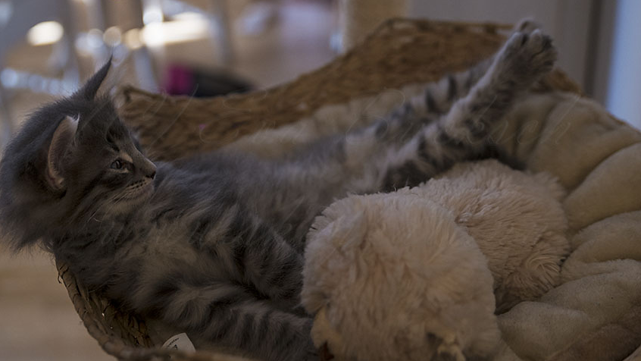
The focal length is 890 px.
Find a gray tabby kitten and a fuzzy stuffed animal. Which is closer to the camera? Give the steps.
Gray tabby kitten: at (229, 202), depth ≈ 63.8 cm
Fuzzy stuffed animal: at (432, 267), depth ≈ 50.4 cm
Comparison: 50.4 < 63.8
Closer: fuzzy stuffed animal
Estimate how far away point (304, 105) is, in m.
0.80
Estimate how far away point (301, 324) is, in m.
0.57
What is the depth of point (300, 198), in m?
0.69
